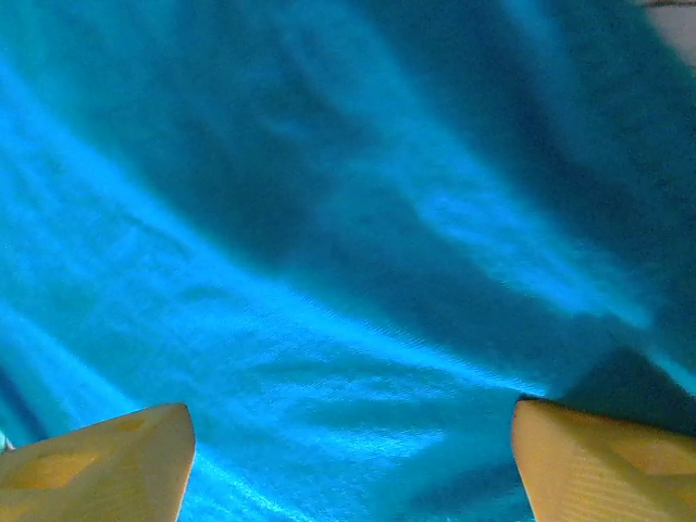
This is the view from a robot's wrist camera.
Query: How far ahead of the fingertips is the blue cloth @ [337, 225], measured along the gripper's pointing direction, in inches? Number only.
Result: 0.8
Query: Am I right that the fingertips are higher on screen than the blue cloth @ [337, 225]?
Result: no
